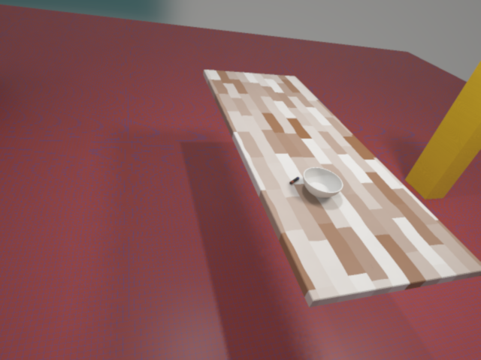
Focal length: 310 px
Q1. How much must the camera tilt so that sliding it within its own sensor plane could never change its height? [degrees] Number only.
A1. 52

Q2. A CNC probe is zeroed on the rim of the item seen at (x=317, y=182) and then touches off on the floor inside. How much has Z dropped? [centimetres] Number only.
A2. 4.1

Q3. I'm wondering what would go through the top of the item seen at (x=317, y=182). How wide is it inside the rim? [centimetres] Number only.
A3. 11.7

